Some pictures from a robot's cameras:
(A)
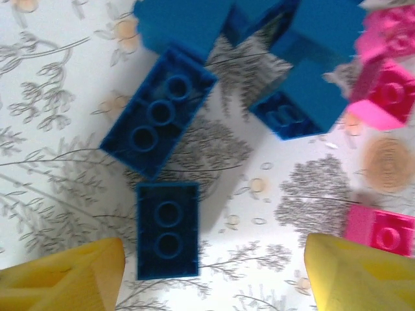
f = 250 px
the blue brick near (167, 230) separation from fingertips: 1.8 in
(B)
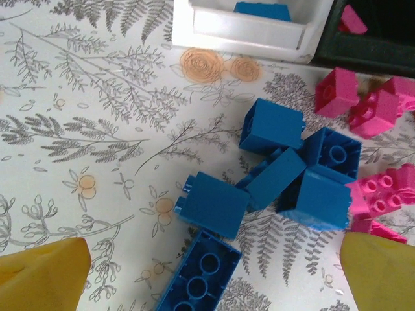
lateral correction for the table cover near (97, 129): Left
